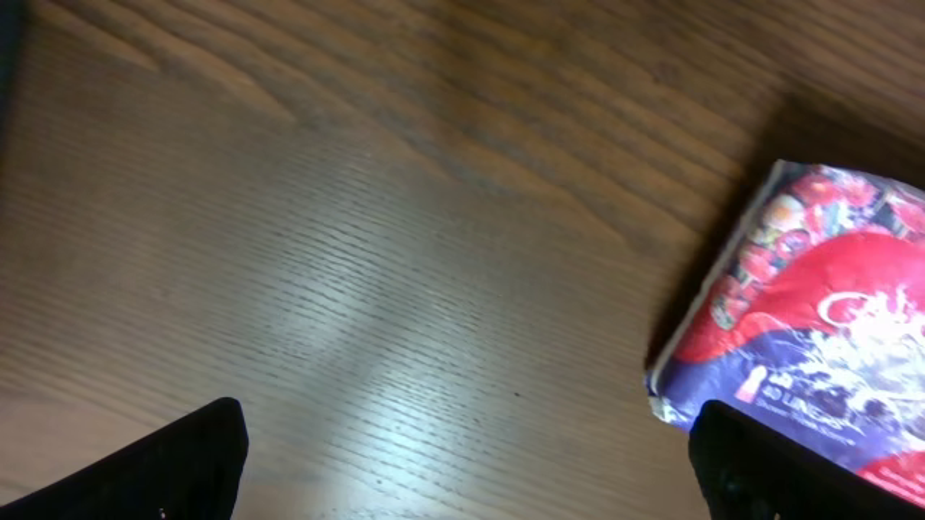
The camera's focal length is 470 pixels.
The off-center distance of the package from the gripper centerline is 5.0 inches to the right.
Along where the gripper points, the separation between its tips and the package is 2.9 inches.
